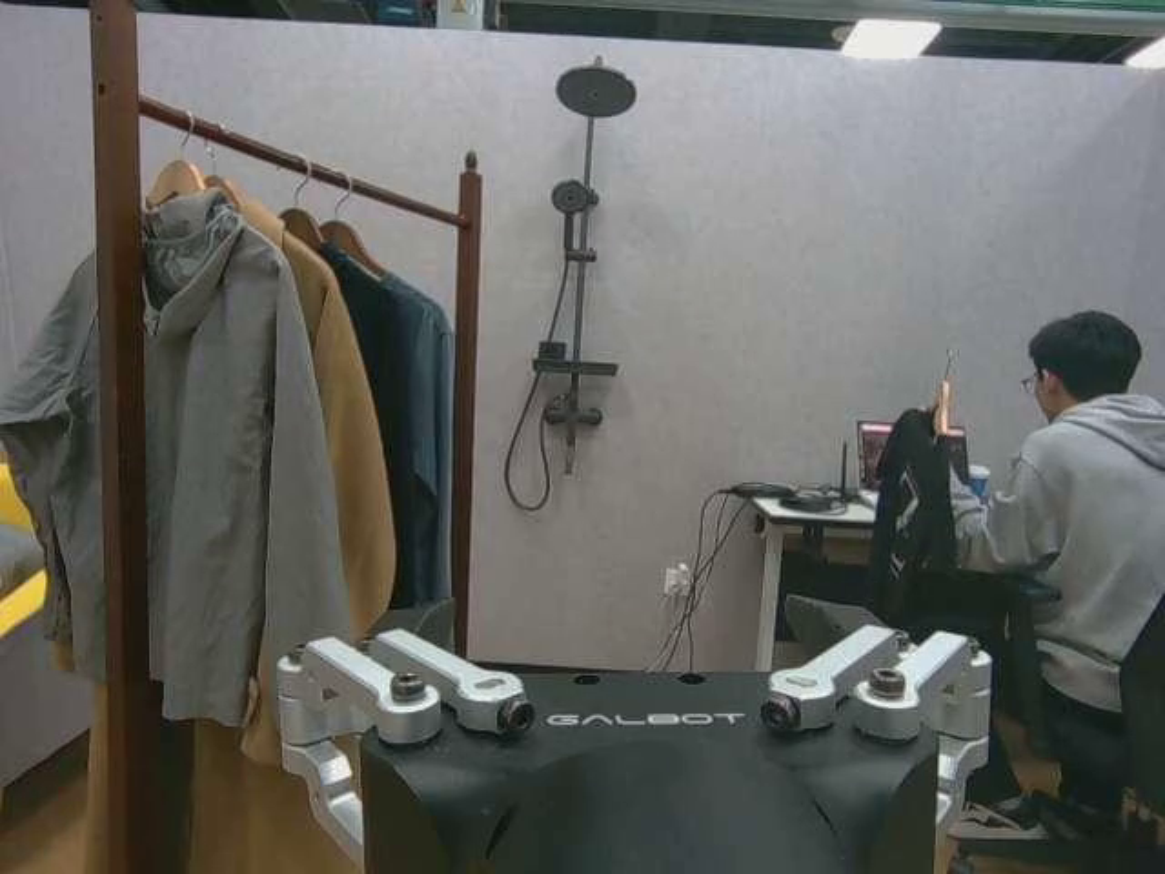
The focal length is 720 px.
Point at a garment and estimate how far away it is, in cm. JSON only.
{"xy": [1078, 518], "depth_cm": 139.2}
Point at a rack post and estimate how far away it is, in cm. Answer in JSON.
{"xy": [470, 181], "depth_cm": 151.2}
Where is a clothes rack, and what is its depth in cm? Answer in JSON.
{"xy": [135, 701], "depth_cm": 93.9}
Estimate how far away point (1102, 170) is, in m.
2.30
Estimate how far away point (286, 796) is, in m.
0.99
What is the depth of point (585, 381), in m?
2.40
